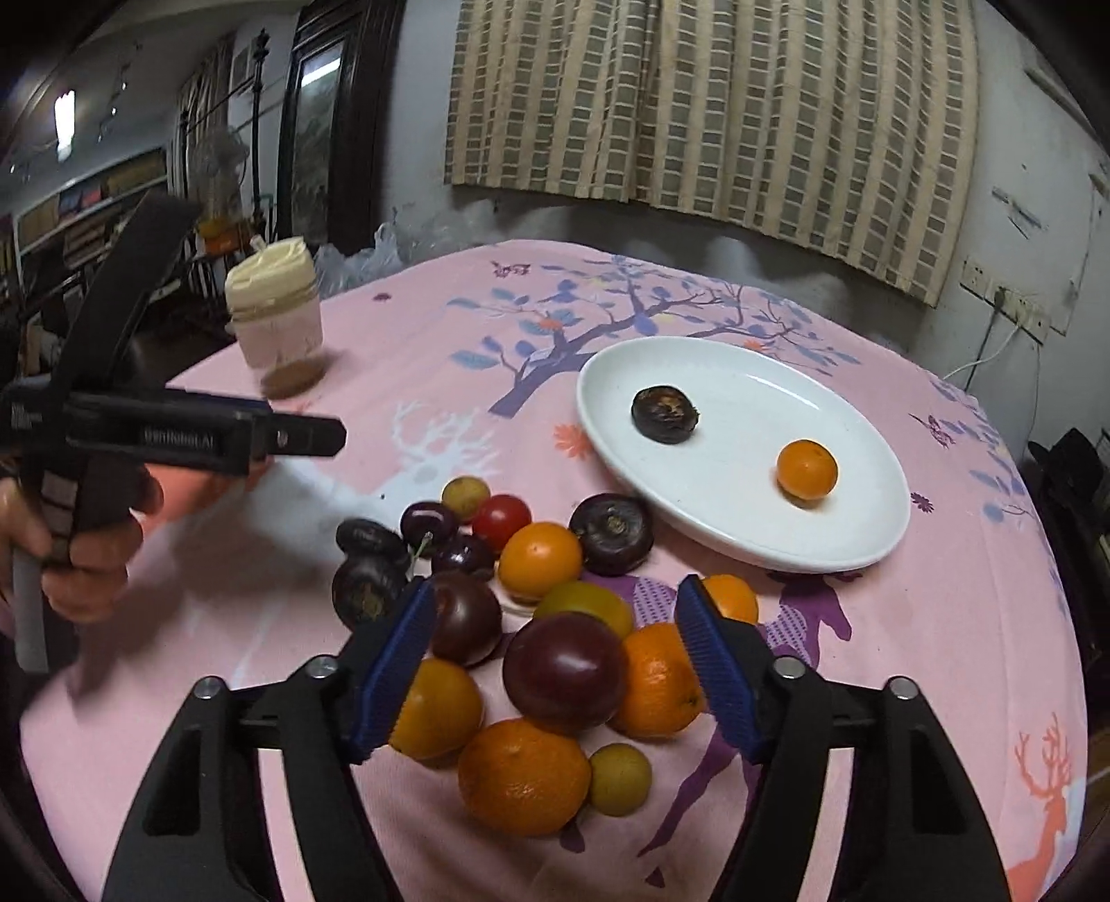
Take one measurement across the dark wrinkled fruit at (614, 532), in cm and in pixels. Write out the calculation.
Actual span ≈ 4.2 cm
Opposite edges: (600, 494), (629, 571)
Span in the image = √((629 - 600)² + (571 - 494)²) = 82 px
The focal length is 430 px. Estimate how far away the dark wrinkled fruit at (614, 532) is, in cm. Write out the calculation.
Distance from the camera = focal length × actual span / span in the image = 430 × 4.2 / 82 = 22.0 cm
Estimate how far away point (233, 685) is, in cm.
13.4
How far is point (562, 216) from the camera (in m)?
1.084
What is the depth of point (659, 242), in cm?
100.5
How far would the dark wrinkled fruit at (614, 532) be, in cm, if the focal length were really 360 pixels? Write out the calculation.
Distance from the camera = focal length × actual span / span in the image = 360 × 4.2 / 82 = 18.4 cm
